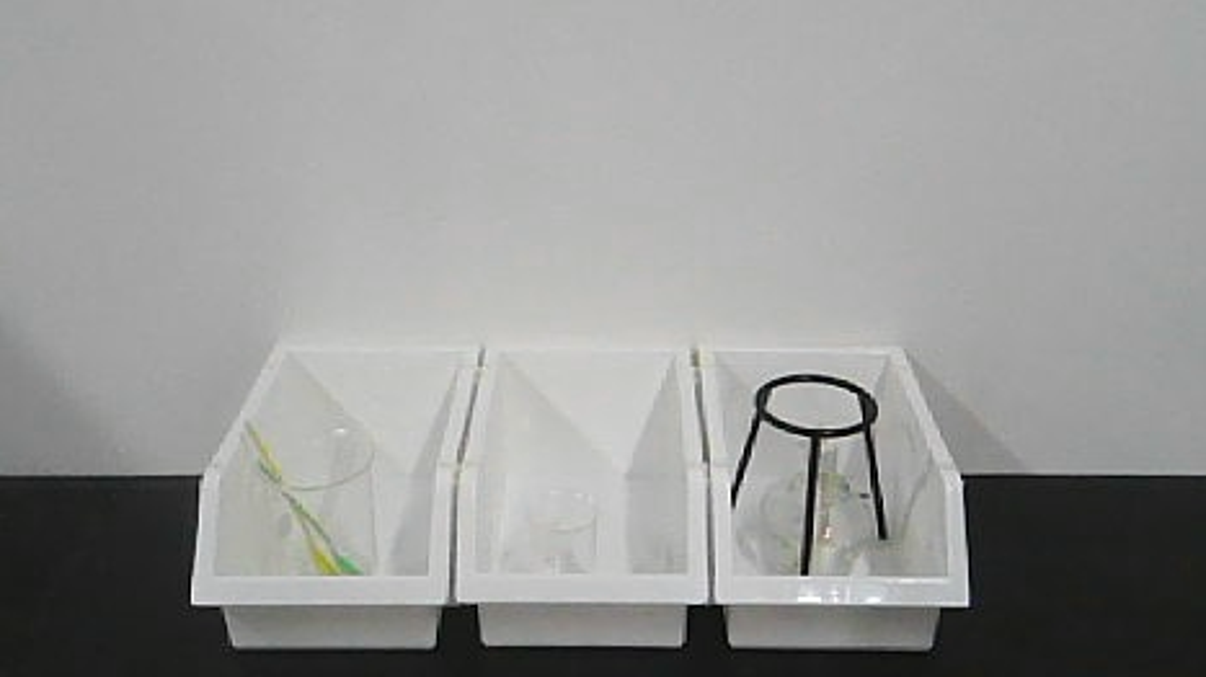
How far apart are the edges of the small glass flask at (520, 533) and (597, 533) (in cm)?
5.7
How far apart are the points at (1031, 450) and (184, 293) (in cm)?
66.0
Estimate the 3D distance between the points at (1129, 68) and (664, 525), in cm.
45.8
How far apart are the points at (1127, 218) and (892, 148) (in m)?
0.187
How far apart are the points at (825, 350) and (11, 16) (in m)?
0.615
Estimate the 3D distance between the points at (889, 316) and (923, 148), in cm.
12.7
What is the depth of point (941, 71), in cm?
87.3
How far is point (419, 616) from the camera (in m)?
0.789
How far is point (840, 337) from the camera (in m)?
0.947
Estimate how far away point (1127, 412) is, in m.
0.989
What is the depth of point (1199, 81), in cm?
88.1
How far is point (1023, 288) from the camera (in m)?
0.938
